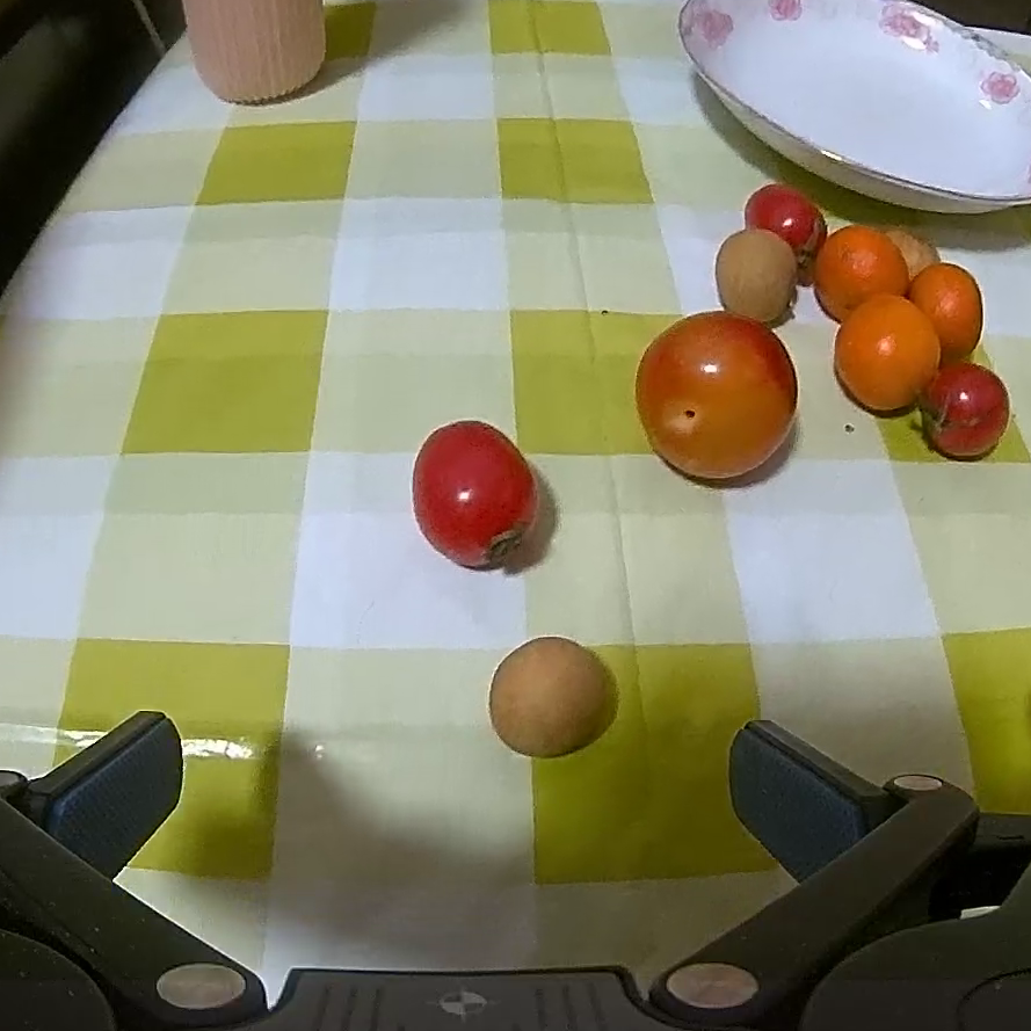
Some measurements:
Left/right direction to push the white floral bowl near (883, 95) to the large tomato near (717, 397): left.
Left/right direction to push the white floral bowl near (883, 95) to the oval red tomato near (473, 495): left.
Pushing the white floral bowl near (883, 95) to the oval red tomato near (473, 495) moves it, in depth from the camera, closer
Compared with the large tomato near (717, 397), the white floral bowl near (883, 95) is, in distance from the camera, farther.
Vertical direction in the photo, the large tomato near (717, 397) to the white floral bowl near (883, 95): up.
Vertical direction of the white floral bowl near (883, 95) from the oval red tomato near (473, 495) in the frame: up
